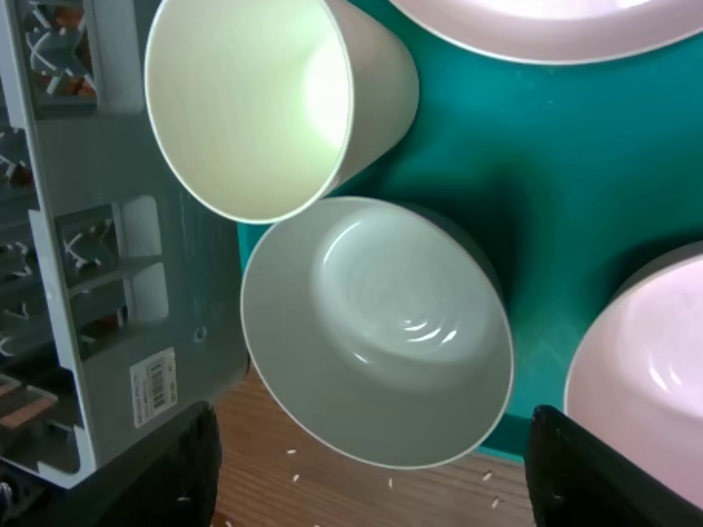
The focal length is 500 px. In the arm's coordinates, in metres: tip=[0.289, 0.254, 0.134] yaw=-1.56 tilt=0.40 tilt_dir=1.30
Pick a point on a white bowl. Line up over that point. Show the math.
White bowl: at (380, 335)
Where the gripper would land: (478, 258)
Offset right in the image ~ -0.051 m
Offset up in the image ~ -0.057 m
Image right, in the arm's axes = (cos(yaw), sin(yaw)) = (cos(-1.56), sin(-1.56)) = (0.011, -1.000)
Image up, in the arm's axes = (-sin(yaw), cos(yaw)) = (1.000, 0.011)
Move = offset right * image right + offset up * image up = -0.051 * (0.011, -1.000) + (-0.057) * (1.000, 0.011) = (-0.058, 0.050) m
New position = tip + move = (0.289, 0.254) + (-0.058, 0.050) = (0.231, 0.304) m
Length of the move = sqrt((-0.058)**2 + 0.050**2) = 0.077 m
Lined up before moving (within 0.02 m)? 0.077 >= 0.02, so no
